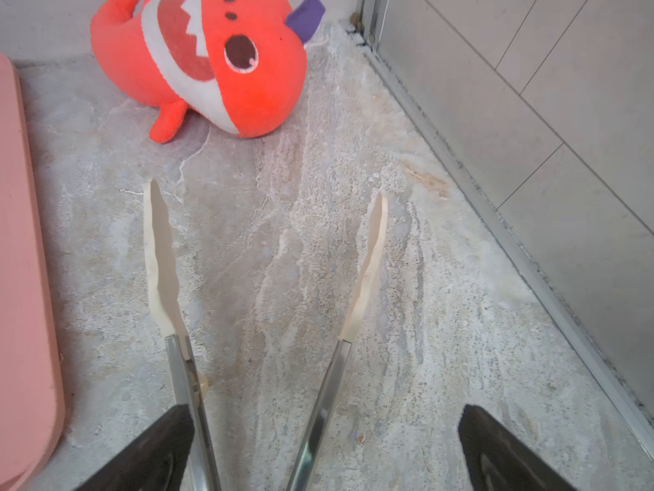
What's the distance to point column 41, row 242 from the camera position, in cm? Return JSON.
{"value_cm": 19.9}
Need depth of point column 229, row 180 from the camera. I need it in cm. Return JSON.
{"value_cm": 24.8}
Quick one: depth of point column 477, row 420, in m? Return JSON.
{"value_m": 0.081}
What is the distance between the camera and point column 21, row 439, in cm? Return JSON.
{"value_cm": 14.6}
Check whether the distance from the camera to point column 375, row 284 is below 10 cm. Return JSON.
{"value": false}
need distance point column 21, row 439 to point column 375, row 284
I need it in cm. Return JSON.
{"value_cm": 23.3}
